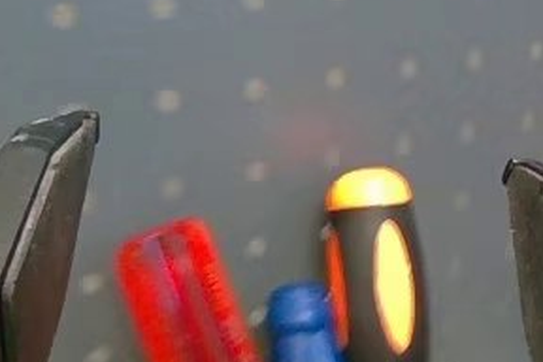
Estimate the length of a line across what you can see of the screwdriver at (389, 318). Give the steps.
True span ≈ 2.4 cm
Opposite edges: (336, 325), (427, 314)
Apparent span = sqrt((427 - 336)^2 + (325 - 314)^2) = 92 px
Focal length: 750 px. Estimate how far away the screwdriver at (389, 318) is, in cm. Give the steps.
Depth = focal length * true span / apparent span = 750 * 2.4 / 92 = 19.6 cm
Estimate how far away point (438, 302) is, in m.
0.254
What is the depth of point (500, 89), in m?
0.235
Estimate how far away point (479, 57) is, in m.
0.229
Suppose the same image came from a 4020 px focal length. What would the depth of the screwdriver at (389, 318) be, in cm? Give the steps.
Depth = focal length * true span / apparent span = 4020 * 2.4 / 92 = 104.9 cm
